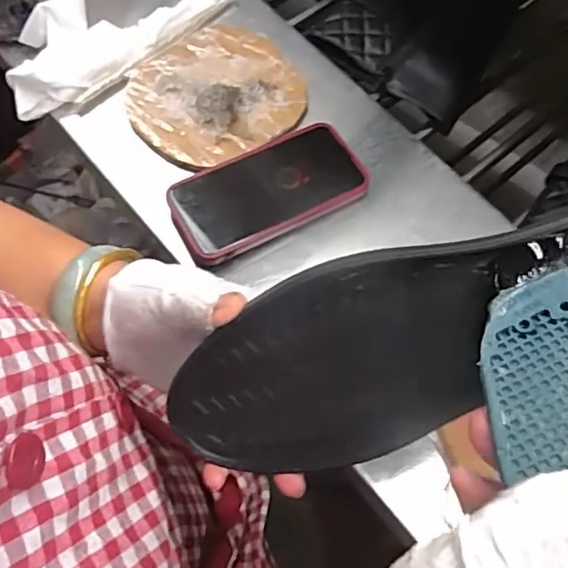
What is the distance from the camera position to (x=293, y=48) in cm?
56.3

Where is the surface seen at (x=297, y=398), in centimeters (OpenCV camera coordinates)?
(0.6, 5.3, 26.7)

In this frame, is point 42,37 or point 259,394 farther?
point 42,37

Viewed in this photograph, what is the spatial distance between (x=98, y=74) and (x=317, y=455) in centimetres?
42.0

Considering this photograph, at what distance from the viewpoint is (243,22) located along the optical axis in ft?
1.920

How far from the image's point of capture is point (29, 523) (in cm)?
24.7

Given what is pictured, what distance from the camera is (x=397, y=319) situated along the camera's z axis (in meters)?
0.241

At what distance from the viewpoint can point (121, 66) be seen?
1.740 ft

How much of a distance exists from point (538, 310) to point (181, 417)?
168mm

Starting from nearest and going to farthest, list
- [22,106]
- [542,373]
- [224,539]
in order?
[542,373], [224,539], [22,106]

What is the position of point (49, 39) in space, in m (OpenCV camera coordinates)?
(-0.219, -0.228, 0.535)

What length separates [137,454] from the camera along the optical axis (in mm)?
323

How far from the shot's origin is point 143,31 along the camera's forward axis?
545mm

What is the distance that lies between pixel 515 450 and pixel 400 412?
0.068 metres

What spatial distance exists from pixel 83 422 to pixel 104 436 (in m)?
0.016

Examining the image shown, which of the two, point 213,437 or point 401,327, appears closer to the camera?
point 401,327

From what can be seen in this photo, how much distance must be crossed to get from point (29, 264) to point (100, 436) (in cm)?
12.4

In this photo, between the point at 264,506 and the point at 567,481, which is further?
the point at 264,506

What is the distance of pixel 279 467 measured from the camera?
0.278m

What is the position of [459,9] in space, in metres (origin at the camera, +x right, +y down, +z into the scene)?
(0.233, -0.365, 0.762)

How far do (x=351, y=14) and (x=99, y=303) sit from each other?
1.336 ft

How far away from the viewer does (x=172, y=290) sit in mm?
280

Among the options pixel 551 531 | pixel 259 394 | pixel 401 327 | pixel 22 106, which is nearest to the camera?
pixel 551 531
